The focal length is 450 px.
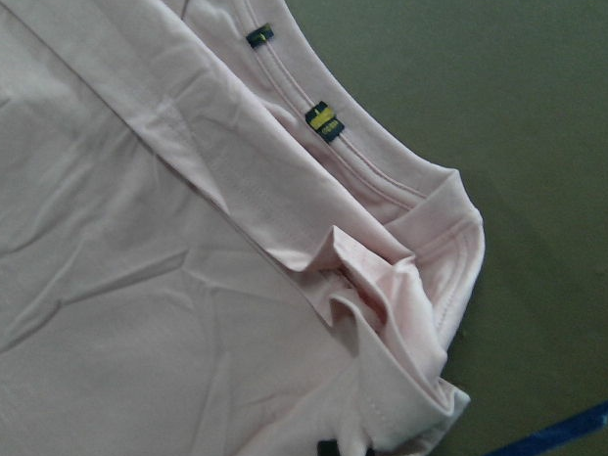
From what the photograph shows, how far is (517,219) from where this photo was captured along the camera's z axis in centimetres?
20.4

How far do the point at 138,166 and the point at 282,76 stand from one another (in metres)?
0.08

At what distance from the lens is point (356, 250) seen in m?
0.20

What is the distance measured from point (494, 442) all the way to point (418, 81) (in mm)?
171

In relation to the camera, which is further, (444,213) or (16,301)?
(16,301)

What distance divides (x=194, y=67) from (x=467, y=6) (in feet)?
0.42

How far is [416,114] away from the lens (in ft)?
0.68

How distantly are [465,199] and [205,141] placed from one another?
12.2 cm

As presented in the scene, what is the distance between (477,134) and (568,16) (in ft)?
0.21

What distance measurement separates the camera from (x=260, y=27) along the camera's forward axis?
20.6cm

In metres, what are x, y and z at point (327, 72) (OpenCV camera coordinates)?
(0.011, -0.070, 0.205)

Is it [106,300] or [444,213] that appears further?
[106,300]

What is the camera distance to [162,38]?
215mm

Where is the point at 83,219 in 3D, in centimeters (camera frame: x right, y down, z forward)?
(-11.1, -0.4, 22.9)

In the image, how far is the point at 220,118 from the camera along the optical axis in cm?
21.0

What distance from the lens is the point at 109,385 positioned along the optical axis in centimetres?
23.2

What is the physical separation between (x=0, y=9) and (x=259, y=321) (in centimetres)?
20.6

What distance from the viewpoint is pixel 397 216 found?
0.668 feet

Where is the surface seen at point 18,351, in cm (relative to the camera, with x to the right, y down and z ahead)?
(-14.9, 6.5, 23.7)

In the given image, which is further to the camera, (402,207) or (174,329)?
(174,329)

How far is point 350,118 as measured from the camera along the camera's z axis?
205 millimetres
